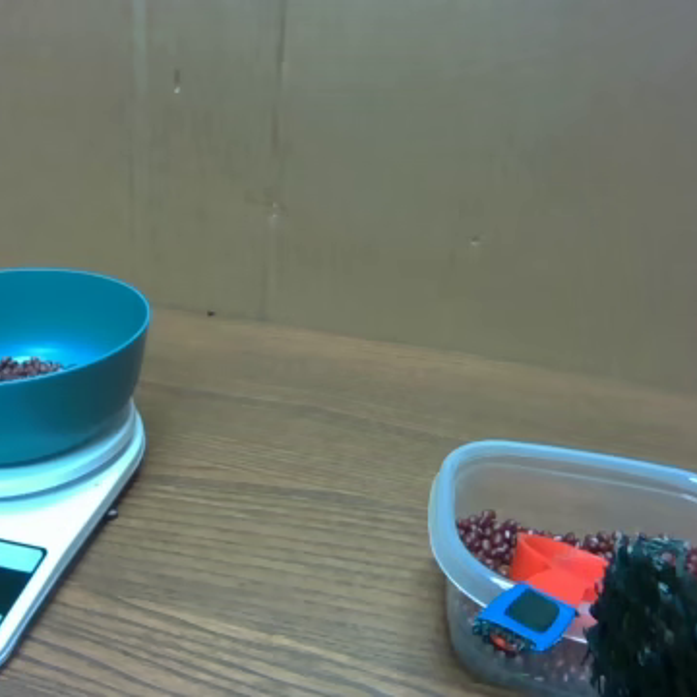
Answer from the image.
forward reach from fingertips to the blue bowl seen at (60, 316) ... 34.7 cm
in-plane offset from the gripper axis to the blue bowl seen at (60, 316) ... left 17.4 cm, then down 9.7 cm
